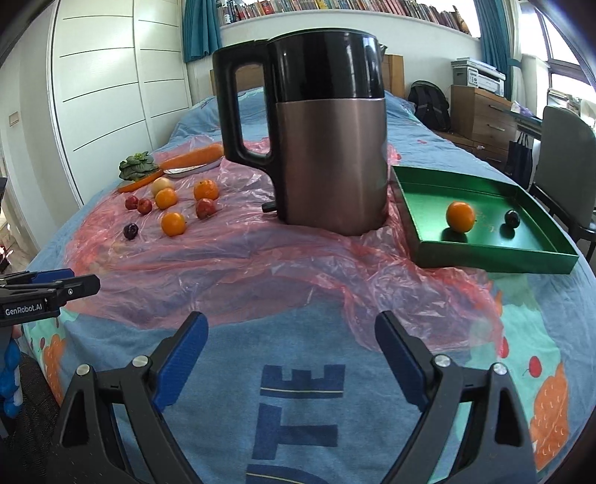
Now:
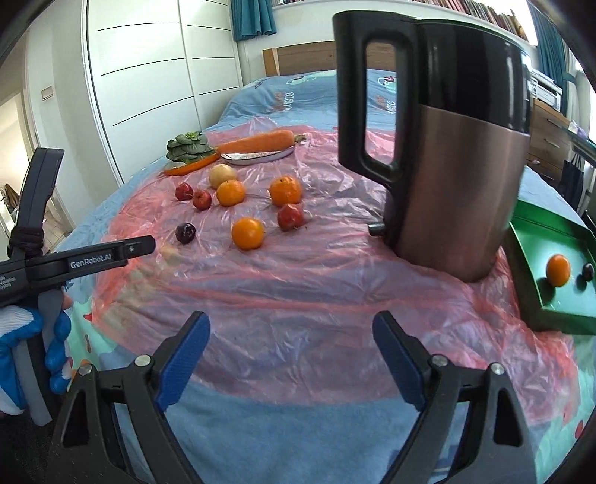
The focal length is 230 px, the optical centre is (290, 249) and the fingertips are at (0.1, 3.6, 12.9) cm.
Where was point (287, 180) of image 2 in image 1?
[205, 182]
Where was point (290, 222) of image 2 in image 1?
[204, 212]
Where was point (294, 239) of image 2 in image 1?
[206, 224]
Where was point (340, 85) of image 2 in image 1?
[218, 104]
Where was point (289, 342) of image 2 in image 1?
[189, 287]
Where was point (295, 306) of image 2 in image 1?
[197, 264]
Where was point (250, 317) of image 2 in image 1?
[166, 275]
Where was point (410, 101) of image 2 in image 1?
[270, 102]
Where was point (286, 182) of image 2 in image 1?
[204, 183]
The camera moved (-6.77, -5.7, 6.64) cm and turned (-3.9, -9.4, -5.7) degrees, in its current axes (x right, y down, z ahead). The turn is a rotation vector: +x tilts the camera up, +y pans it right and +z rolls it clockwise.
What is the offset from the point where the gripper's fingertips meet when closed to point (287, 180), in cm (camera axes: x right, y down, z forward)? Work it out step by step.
In image 1: (205, 182)
Lens distortion: too large to triangulate
Depth by eye ≈ 31.0 cm
Right of the camera ≈ -0.5 cm
Down from the camera ≈ -9.6 cm
From the fingertips = (right, down, depth) − fingertips = (-0.5, -9.6, 31.0) − (0.1, 3.6, 12.9) = (-0.6, -13.2, 18.1) cm
Between the fingers? no
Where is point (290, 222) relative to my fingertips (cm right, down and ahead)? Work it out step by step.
In image 1: (204, 212)
Lens distortion: too large to triangulate
Depth by eye ≈ 27.0 cm
Right of the camera = (x − centre x) × depth / focal length = (290 − 290) × 27.0 / 230 = 0.0 cm
Down from the camera = (y − centre y) × depth / focal length = (222 − 249) × 27.0 / 230 = -3.2 cm
From the fingertips = (right, down, depth) − fingertips = (0.0, -3.2, 27.0) − (0.1, 3.6, 12.9) = (-0.1, -6.8, 14.1) cm
Between the fingers? no
